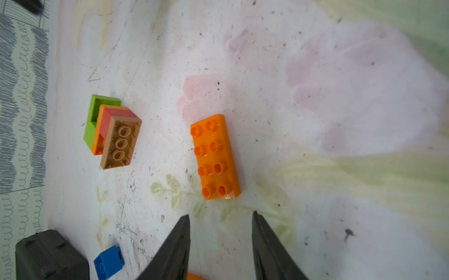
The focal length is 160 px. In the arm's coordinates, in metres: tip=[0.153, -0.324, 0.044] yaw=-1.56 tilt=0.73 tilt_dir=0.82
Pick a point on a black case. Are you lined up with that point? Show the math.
Black case: pixel (47, 258)
Going straight down, the gripper lands at: (246, 203)
Gap right in the picture: about -0.393 m
Gap up in the picture: about -0.167 m
Picture right, in the arm's axes = (cos(yaw), sin(yaw)) = (cos(-1.56), sin(-1.56)) = (0.011, -1.000)
Picture up, in the arm's axes = (-sin(yaw), cos(yaw)) = (1.000, 0.011)
Move = gap right * picture right + gap up * picture up = -0.393 * (0.011, -1.000) + (-0.167) * (1.000, 0.011) = (-0.171, 0.391) m
New position = tip + move = (0.153, -0.324) + (-0.171, 0.391) = (-0.018, 0.067) m
Length of the move = sqrt((-0.171)^2 + 0.391^2) = 0.427 m
Lined up (within 0.02 m)? 0.427 >= 0.02, so no
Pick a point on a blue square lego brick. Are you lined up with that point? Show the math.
Blue square lego brick: pixel (110, 261)
Going straight down, the gripper lands at: (246, 203)
Gap right in the picture: about -0.196 m
Gap up in the picture: about -0.111 m
Picture right, in the arm's axes = (cos(yaw), sin(yaw)) = (cos(-1.56), sin(-1.56)) = (0.011, -1.000)
Picture up, in the arm's axes = (-sin(yaw), cos(yaw)) = (1.000, 0.011)
Move = gap right * picture right + gap up * picture up = -0.196 * (0.011, -1.000) + (-0.111) * (1.000, 0.011) = (-0.113, 0.195) m
New position = tip + move = (0.153, -0.324) + (-0.113, 0.195) = (0.040, -0.129) m
Length of the move = sqrt((-0.113)^2 + 0.195^2) = 0.225 m
Lined up (within 0.02 m)? 0.225 >= 0.02, so no
